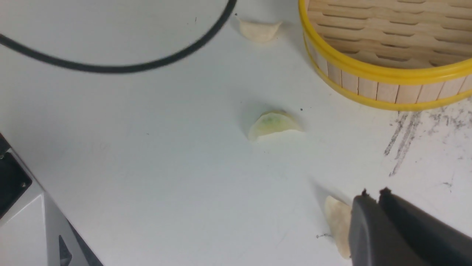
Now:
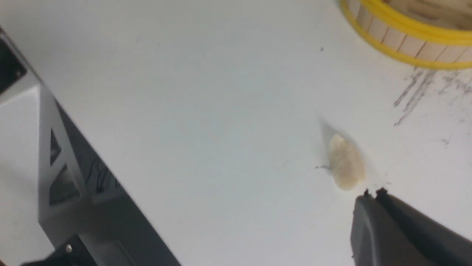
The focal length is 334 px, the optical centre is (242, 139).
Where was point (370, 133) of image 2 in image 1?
[366, 187]
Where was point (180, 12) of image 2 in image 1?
[163, 101]
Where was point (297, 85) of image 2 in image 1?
[282, 150]
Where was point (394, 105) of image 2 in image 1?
[385, 154]
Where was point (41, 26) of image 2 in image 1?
[42, 137]
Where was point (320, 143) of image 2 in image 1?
[316, 207]
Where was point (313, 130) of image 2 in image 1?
[306, 194]
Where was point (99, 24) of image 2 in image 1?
[93, 125]
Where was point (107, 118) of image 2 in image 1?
[104, 215]
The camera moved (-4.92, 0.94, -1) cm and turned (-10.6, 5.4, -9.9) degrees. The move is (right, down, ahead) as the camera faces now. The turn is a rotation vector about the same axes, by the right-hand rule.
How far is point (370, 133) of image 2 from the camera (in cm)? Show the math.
In image 1: (366, 187)
Lens distortion: small
Without the rotation = (366, 187) rotated by (10.6, -5.4, 9.9) degrees = (326, 142)
Shift in x = 326 - 370 = -44 px
Pixels from centre = 326 - 242 = 84 px
Depth = (focal length · move right - pixels from centre · move ahead) / shift = (334 · (-4.92) - 84 · (-1)) / (-44) = (-1643.28 - (-84)) / (-44) = -1559.28 / (-44) = 35.4 cm
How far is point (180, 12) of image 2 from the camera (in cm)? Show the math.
In image 1: (163, 101)
Lens distortion: small
Without the rotation = (163, 101) rotated by (10.6, -5.4, 9.9) degrees = (139, 18)
Shift in x = 139 - 180 = -41 px
Pixels from centre = 139 - 242 = -103 px
Depth = (focal length · move right - pixels from centre · move ahead) / shift = (334 · (-4.92) - (-103) · (-1)) / (-41) = (-1643.28 - 103) / (-41) = -1746.28 / (-41) = 42.6 cm
